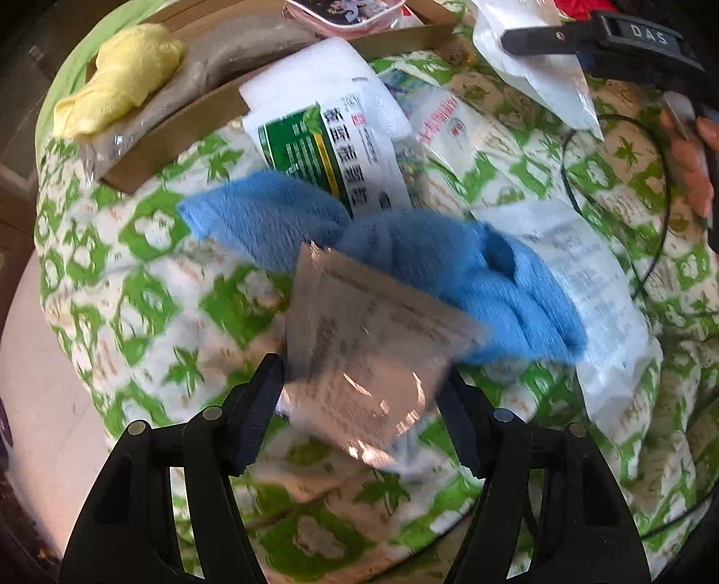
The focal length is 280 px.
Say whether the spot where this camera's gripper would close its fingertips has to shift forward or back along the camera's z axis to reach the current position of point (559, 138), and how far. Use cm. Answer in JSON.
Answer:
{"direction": "forward", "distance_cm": 2.8}

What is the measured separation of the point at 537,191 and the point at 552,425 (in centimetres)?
14.7

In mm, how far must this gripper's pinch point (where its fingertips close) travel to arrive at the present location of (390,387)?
43

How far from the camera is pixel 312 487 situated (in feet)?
0.325

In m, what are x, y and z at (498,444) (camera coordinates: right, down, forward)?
(0.040, 0.043, 0.062)

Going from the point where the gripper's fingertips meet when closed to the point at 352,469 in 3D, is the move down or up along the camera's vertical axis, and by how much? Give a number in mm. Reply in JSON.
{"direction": "down", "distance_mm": 42}

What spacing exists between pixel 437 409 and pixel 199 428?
93 mm

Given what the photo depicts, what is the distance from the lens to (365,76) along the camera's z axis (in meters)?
0.113

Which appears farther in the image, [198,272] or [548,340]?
[198,272]

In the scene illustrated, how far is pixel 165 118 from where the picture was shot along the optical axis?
9.9cm

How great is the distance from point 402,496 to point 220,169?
17.9 cm

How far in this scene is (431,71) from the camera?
15.6 centimetres

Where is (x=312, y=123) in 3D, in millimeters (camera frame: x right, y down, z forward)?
(-20, -79, 111)

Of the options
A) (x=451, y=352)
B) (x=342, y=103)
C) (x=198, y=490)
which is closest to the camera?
(x=198, y=490)

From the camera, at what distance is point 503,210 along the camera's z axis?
14.3 cm

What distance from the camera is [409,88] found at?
0.144 metres

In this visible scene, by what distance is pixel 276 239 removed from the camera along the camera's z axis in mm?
95

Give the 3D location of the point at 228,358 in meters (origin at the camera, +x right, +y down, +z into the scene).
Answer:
(-0.058, 0.030, 0.116)

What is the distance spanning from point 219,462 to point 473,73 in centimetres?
28.1

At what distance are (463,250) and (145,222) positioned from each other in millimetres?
154

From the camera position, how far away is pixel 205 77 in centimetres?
10.3

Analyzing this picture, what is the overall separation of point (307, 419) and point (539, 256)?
13.7cm

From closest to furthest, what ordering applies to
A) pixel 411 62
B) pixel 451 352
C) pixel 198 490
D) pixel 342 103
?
pixel 198 490
pixel 451 352
pixel 342 103
pixel 411 62

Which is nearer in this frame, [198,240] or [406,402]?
[406,402]

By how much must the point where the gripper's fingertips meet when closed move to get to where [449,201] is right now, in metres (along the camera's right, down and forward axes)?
(0.053, -0.087, 0.014)

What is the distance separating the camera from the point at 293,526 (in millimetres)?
91
